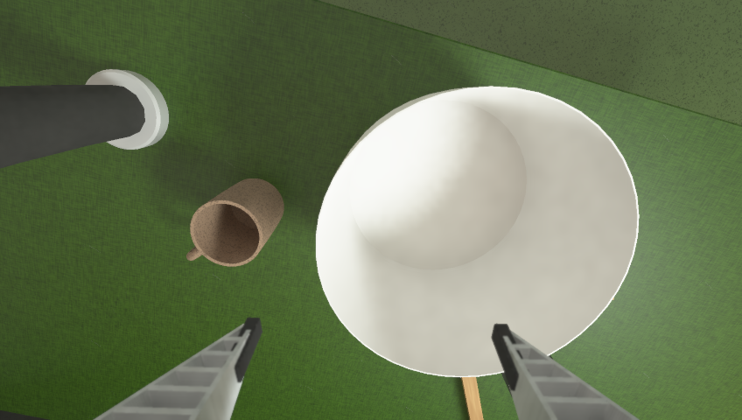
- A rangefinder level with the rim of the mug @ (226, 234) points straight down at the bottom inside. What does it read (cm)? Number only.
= 9.4
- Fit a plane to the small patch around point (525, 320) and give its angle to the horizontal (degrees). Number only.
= 88
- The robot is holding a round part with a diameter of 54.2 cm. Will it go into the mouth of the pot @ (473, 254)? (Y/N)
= N.
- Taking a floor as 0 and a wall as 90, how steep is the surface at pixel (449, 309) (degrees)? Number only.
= 85
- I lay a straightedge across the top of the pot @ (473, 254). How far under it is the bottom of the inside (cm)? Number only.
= 17.3
